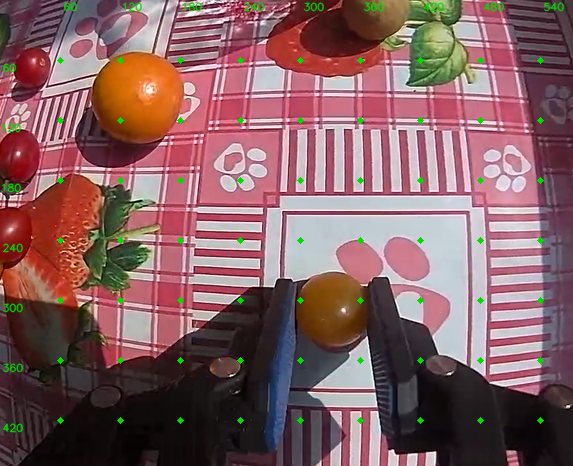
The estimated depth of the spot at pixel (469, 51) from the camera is 13.8 cm.
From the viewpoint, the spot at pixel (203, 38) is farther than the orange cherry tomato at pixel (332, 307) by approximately 4.4 cm.
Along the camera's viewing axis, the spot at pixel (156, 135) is 13.8 cm out.
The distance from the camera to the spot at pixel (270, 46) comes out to 15.1 cm.
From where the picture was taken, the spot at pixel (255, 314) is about 13.6 cm away.
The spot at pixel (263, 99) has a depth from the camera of 14.7 cm.
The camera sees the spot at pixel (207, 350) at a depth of 13.6 cm.
